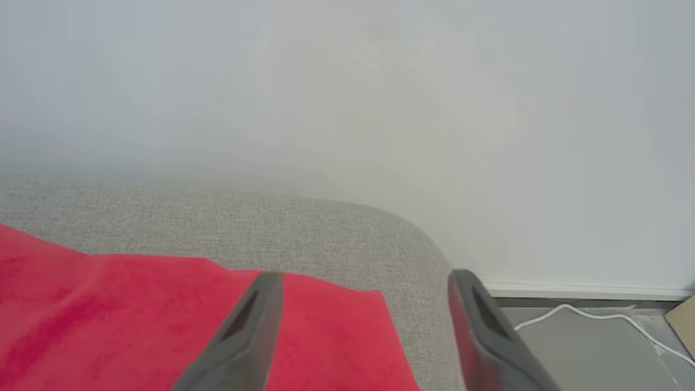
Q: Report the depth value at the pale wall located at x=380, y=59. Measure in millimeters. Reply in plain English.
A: The pale wall located at x=380, y=59 has a depth from the camera of 396 millimeters.
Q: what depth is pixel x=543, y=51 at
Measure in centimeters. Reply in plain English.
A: Relative to the camera, pixel x=543, y=51 sits at a depth of 41 centimeters.
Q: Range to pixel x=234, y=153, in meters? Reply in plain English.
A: The distance from the camera to pixel x=234, y=153 is 0.44 meters.
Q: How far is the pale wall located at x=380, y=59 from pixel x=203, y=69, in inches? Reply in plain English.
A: The distance separating the pale wall located at x=380, y=59 and pixel x=203, y=69 is roughly 6 inches.
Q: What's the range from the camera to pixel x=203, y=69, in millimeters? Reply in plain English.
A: The camera sees pixel x=203, y=69 at a depth of 377 millimeters.
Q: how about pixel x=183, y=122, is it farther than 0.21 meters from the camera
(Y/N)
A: Y
